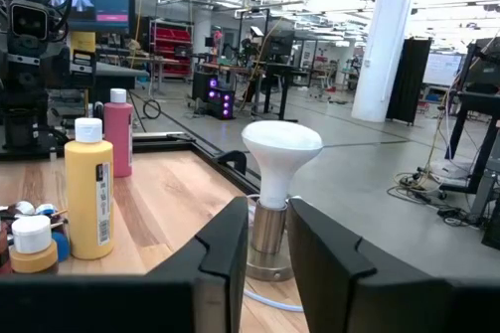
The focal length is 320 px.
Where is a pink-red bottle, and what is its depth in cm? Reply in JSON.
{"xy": [119, 108], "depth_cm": 57.6}
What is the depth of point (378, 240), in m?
2.244
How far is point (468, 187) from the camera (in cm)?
289.5
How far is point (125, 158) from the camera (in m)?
0.611
